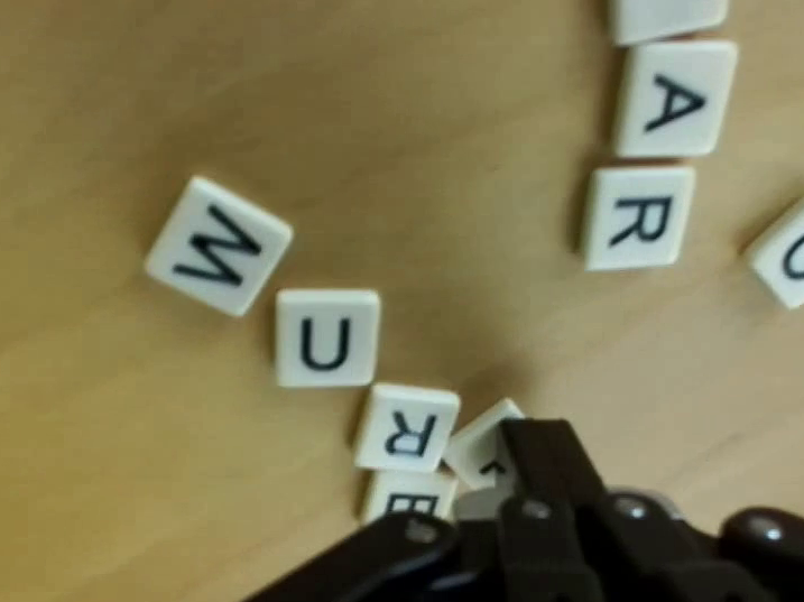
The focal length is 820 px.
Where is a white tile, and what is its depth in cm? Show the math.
Position in the image: (224, 240)
Edges: (167, 221), (268, 276)
Size in pixels = √((268 - 167)² + (276 - 221)²) = 115 px
Physical size ≈ 1.8 cm
Depth = focal length × physical size / size in pixels = 820 × 1.8 / 115 = 12.8 cm
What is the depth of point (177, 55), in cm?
12.2
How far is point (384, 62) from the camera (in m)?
0.13
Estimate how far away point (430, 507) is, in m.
0.18
